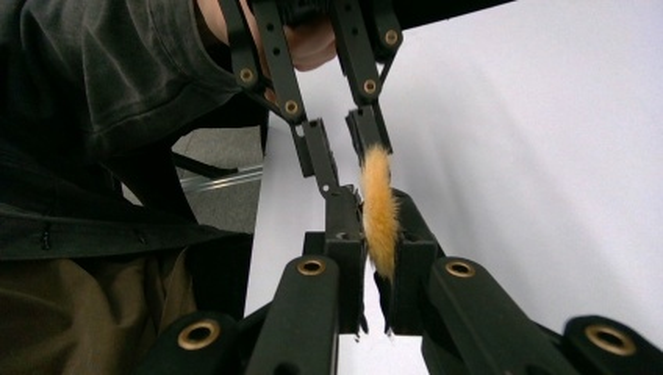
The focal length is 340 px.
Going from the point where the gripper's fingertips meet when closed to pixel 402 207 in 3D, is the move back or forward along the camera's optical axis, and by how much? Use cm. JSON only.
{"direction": "back", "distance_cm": 2.1}

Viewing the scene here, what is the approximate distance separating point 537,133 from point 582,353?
28.6 cm

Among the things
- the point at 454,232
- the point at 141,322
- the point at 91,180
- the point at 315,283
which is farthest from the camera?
the point at 91,180

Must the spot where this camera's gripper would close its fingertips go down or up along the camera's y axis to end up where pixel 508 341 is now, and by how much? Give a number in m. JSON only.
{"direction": "down", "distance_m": 0.018}

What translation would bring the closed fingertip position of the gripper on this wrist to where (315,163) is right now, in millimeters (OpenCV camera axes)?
(-16, -17, 31)

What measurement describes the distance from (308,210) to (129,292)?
201mm

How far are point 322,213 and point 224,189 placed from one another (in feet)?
3.30

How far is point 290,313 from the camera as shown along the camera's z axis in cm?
6.1

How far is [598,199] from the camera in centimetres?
23.9

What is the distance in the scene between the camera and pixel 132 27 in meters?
0.26

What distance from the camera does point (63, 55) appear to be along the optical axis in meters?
0.28

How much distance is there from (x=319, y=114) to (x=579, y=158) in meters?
0.25

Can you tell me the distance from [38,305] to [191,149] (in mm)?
1252

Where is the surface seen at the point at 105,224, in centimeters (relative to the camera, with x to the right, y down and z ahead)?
(-24.1, 3.9, 36.0)

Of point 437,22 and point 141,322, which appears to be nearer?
point 141,322

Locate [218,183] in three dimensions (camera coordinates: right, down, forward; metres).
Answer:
(-0.420, -0.014, 1.262)

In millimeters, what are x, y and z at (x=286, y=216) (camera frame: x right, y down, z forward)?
(-40, 26, 305)

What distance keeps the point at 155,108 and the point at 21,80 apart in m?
0.11

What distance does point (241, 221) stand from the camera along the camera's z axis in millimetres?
1111

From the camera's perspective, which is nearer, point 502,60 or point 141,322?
point 141,322

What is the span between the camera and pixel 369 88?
15.0 centimetres

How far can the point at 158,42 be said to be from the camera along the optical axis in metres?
0.24

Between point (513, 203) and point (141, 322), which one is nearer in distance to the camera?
point (513, 203)

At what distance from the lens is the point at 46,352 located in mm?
271

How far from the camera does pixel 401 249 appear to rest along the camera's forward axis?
7.8cm

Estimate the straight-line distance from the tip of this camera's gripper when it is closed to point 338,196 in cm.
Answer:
0.9

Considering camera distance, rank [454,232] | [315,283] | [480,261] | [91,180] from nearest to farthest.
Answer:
[315,283] < [480,261] < [454,232] < [91,180]
